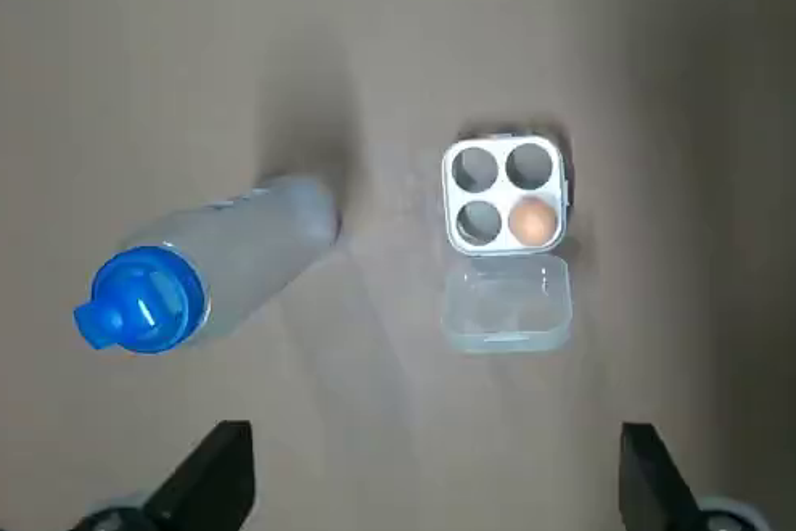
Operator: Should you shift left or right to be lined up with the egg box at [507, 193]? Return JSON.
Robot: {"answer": "right"}
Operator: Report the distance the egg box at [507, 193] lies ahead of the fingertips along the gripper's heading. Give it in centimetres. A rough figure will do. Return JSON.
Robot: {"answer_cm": 40}
